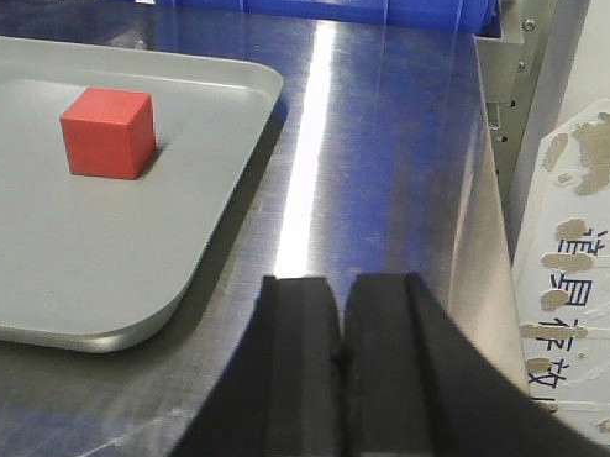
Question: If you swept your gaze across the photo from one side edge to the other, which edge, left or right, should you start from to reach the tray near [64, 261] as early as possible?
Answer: Left

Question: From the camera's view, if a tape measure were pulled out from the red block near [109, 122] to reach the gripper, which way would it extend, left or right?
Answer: Right

